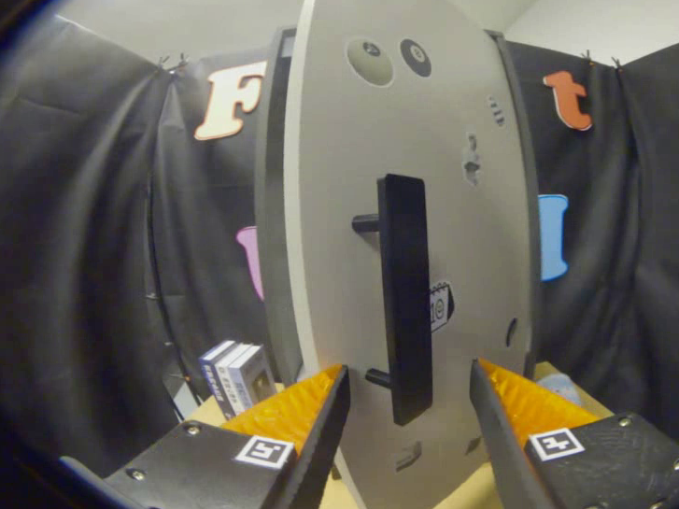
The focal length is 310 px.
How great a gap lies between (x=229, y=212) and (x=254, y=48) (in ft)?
2.320

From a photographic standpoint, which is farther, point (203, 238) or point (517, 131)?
point (203, 238)

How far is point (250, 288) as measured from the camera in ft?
3.073

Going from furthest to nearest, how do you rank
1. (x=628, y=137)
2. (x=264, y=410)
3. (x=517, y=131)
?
(x=628, y=137) → (x=517, y=131) → (x=264, y=410)

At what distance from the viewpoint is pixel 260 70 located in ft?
2.787

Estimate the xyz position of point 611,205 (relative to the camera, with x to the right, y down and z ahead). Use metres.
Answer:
(0.922, -0.199, 0.736)

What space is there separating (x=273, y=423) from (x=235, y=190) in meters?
0.918

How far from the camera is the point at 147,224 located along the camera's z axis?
0.927 m

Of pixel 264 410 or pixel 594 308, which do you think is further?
pixel 594 308

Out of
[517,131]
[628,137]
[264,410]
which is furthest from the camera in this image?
[628,137]

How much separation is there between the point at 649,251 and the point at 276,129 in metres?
1.235

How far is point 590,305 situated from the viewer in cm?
82.4

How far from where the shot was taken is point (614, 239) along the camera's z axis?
754 mm

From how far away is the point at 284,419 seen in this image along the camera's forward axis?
3.95 inches

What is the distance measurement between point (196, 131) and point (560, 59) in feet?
4.470

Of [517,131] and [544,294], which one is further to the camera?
[544,294]

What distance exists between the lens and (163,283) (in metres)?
0.954

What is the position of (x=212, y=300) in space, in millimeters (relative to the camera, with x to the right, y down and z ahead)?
(-430, 171, 952)

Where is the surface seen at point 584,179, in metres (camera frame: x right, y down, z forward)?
(0.810, -0.297, 0.763)

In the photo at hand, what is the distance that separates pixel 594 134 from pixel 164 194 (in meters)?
1.526

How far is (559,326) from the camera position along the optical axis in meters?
0.866

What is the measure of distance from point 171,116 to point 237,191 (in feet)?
1.592

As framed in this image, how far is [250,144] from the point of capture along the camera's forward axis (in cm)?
88.9
